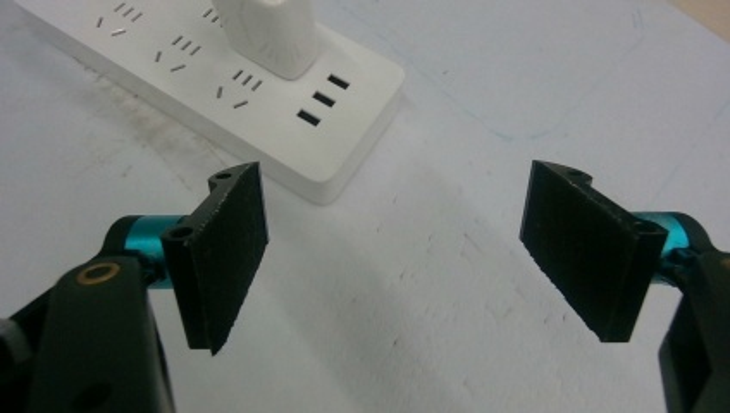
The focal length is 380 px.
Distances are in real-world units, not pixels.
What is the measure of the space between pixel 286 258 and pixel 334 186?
0.148 ft

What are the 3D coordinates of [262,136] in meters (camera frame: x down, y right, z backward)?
(-0.035, -0.051, -0.187)

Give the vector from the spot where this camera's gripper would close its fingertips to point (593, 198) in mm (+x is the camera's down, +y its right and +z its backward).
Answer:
(-8, 45, 26)

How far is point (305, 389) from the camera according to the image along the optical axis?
172 millimetres

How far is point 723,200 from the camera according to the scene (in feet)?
0.740

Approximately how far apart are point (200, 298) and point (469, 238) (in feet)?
0.524

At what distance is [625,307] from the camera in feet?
0.262

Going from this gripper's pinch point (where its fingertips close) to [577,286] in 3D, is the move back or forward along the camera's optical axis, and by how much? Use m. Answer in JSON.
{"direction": "back", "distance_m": 0.021}

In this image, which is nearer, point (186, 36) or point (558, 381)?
point (558, 381)

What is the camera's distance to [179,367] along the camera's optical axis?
17.2 centimetres

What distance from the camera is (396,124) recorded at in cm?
22.9

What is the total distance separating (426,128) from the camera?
0.230 meters

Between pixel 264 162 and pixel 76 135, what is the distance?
115 mm

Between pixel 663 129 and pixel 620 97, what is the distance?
34 mm

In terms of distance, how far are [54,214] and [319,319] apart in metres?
0.150

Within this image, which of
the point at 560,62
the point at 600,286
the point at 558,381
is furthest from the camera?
the point at 560,62

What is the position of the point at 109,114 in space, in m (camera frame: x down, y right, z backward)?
(-0.054, -0.150, -0.218)

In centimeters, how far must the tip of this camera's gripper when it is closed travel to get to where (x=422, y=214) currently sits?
9.9

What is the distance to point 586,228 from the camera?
88 millimetres

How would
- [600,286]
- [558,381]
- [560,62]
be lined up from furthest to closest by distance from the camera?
[560,62] → [558,381] → [600,286]

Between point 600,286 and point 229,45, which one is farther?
point 229,45

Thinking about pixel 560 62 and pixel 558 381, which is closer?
pixel 558 381

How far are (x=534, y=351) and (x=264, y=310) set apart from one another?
135 millimetres

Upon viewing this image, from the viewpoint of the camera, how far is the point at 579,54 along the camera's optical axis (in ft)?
0.862

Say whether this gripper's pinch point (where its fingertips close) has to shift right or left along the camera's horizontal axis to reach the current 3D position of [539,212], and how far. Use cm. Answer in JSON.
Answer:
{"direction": "right", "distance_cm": 4.1}

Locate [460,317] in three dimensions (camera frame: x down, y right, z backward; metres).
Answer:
(0.056, 0.049, -0.189)

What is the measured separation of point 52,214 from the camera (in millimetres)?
194
